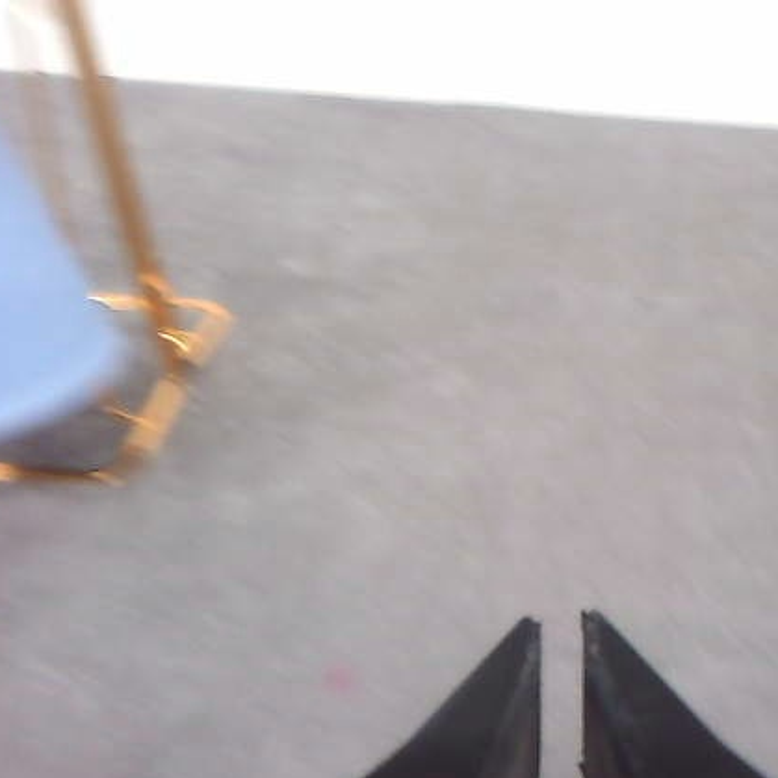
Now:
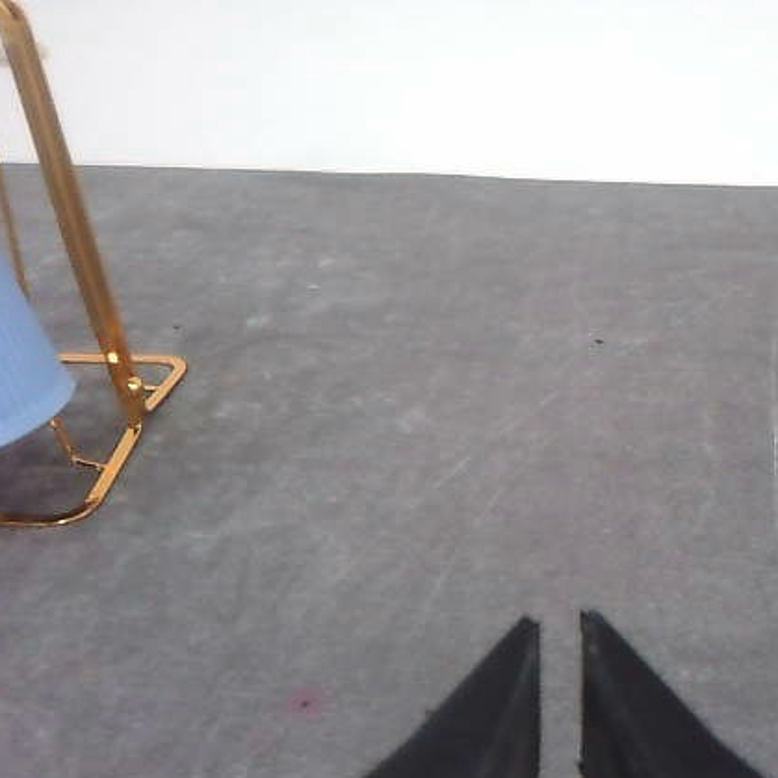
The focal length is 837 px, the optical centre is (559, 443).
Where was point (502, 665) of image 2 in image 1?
on the gripper
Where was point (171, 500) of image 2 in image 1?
[210, 459]
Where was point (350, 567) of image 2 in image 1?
[384, 539]
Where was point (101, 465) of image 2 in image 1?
[139, 418]
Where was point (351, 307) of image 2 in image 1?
[391, 254]
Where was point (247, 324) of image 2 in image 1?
[288, 267]
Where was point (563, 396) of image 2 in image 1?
[603, 362]
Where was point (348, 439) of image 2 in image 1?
[384, 400]
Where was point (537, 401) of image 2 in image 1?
[576, 367]
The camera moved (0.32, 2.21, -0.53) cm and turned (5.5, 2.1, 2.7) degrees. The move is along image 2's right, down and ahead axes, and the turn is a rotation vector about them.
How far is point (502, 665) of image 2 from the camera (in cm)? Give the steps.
In image 1: it moves with the camera, so can't triangulate
Depth by eye: about 10.7 cm
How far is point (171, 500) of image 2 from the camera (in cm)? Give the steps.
In image 1: (210, 459)
Lens distortion: small
Corrected for the turn = (210, 459) rotated by (-5.5, -2.1, -2.7) degrees = (174, 558)
Disparity in y = 558 - 500 = 58 px
Pixels from centre = 558 - 443 = 115 px
Depth = (focal length * move down - pixels from centre * move ahead) / disparity = (837 * 2.21 - 115 * (-0.53)) / 58 = (1849.77 - (-60.95)) / 58 = 1910.72 / 58 = 32.9 cm
